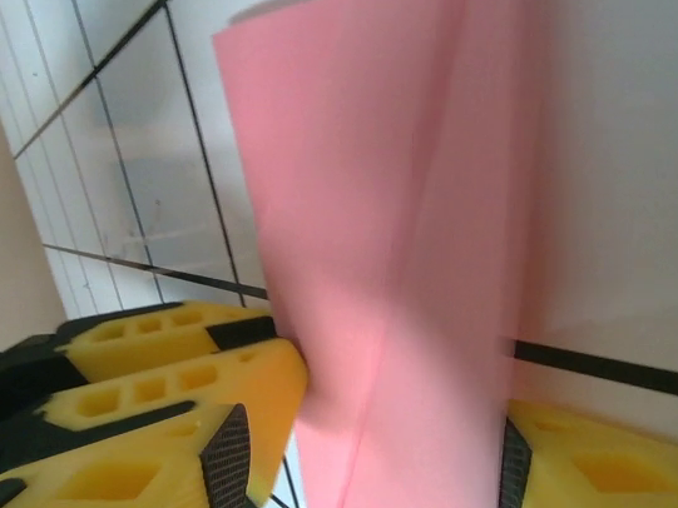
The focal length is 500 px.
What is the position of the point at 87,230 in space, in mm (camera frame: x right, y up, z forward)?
(-182, 17, 361)

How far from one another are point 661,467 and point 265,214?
4.27 inches

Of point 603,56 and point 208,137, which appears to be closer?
point 603,56

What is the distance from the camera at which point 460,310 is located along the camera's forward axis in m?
0.095

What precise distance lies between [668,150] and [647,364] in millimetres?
32

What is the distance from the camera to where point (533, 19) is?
70 millimetres

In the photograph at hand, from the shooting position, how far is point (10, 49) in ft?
1.275

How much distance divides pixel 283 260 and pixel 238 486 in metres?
0.062

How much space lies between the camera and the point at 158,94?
0.612 ft

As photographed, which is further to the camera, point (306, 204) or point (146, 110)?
point (146, 110)

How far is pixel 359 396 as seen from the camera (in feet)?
0.427

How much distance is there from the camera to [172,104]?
0.587ft

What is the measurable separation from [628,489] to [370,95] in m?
0.080

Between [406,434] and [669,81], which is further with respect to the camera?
[406,434]

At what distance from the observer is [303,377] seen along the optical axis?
0.480 feet

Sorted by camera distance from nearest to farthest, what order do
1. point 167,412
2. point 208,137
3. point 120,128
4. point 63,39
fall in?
1. point 167,412
2. point 208,137
3. point 120,128
4. point 63,39

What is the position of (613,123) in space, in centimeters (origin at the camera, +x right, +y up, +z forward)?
(3.8, 1.8, 6.6)

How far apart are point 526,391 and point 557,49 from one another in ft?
0.197

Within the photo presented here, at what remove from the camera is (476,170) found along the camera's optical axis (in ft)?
0.276

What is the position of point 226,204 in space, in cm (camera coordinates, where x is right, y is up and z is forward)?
(-3.8, 1.7, 16.9)

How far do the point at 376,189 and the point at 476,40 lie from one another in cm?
3.6

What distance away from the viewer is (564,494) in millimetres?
60

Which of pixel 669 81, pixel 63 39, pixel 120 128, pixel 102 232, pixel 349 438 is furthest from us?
pixel 102 232
